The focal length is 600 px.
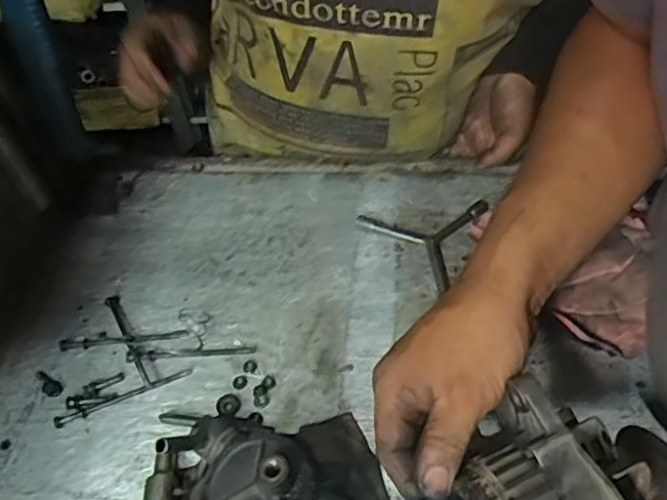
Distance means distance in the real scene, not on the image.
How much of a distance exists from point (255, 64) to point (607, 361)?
1.329ft

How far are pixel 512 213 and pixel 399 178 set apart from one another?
0.813ft

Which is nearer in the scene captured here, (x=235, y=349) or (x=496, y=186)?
(x=235, y=349)

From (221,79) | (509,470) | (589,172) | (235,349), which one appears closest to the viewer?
(509,470)

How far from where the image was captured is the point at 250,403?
459mm

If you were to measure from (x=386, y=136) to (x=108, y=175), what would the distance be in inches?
11.31

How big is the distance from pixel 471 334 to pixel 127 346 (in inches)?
11.43

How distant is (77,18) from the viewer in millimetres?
1184

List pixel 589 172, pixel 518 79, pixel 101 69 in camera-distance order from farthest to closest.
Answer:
pixel 101 69, pixel 518 79, pixel 589 172

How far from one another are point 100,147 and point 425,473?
125.9 centimetres

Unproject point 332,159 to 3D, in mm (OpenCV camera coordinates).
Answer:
(-1, -92, 609)

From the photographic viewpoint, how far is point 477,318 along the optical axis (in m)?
0.34

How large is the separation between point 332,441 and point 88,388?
196 mm

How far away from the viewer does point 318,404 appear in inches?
17.85

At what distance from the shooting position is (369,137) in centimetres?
56.7

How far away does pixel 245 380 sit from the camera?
0.47 m

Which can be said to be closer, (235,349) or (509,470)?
(509,470)

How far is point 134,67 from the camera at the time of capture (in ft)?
1.67

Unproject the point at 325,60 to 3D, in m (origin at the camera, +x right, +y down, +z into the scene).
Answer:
(-0.007, -0.167, 0.528)

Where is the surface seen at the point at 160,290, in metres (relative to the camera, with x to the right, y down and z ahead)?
(-0.150, 0.035, 0.531)

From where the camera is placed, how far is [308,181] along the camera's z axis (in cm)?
60.4

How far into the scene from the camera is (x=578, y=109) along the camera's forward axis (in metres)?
0.38

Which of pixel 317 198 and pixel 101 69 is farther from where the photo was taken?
pixel 101 69
